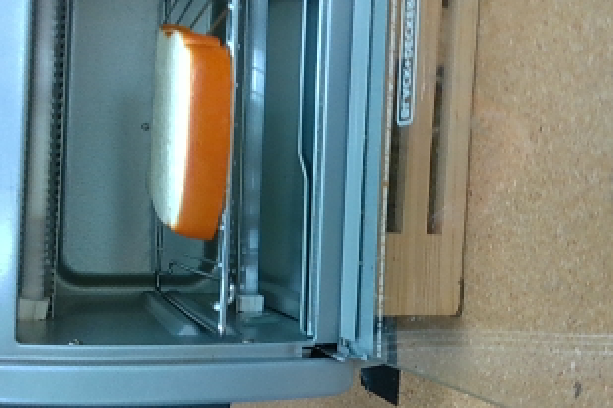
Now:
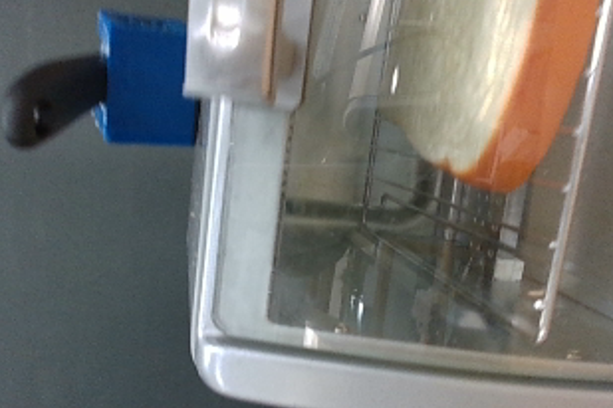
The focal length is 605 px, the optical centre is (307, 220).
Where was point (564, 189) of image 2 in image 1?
[227, 226]
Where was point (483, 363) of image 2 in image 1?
[180, 352]
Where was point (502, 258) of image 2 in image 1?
[246, 295]
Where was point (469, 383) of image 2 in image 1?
[168, 367]
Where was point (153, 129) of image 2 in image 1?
out of view
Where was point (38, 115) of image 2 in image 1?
out of view
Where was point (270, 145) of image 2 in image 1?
[6, 213]
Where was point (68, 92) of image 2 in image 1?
out of view
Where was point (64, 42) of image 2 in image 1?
out of view
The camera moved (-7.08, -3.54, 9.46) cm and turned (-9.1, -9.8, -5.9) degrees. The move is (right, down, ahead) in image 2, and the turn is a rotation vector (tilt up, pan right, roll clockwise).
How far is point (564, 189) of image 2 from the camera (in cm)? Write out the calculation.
Match in image 1: (227, 226)
Lens distortion: small
With the camera's turn undone = (227, 226) rotated by (9.1, 9.8, 5.9) degrees = (335, 127)
Shift in x = 335 - 564 = -229 px
Pixels from centre = 335 - 307 = 28 px
Depth = (focal length × move right - pixels from centre × move ahead) / shift = (605 × (-7.08) - 28 × 9.46) / (-229) = (-4283.4 - 264.88) / (-229) = -4548.28 / (-229) = 19.9 cm
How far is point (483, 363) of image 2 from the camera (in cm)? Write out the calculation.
Match in image 1: (180, 352)
Lens distortion: small
With the camera's turn undone = (180, 352) rotated by (9.1, 9.8, 5.9) degrees = (279, 244)
Shift in x = 279 - 483 = -204 px
Pixels from centre = 279 - 307 = -28 px
Depth = (focal length × move right - pixels from centre × move ahead) / shift = (605 × (-7.08) - (-28) × 9.46) / (-204) = (-4283.4 - (-264.88)) / (-204) = -4018.52 / (-204) = 19.7 cm
